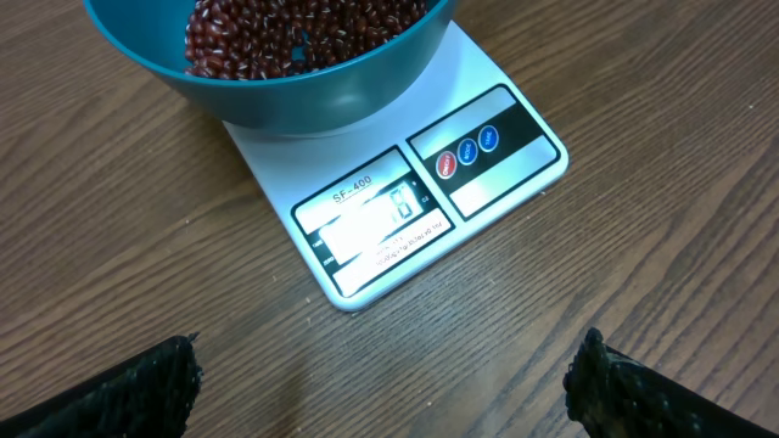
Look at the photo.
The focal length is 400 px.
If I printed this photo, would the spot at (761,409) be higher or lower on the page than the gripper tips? In the photo, the spot at (761,409) appears lower than the gripper tips.
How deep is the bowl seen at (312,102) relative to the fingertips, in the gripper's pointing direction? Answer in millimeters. Estimated 86 mm.
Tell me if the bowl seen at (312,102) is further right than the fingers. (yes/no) No
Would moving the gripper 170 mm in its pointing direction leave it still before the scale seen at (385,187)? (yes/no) No
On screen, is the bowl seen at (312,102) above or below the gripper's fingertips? In the image, the bowl seen at (312,102) is above the gripper's fingertips.
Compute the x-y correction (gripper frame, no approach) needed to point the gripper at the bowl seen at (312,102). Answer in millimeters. You'd move 29 mm left and 46 mm up.
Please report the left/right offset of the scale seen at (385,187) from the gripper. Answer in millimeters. 2 mm left or so.
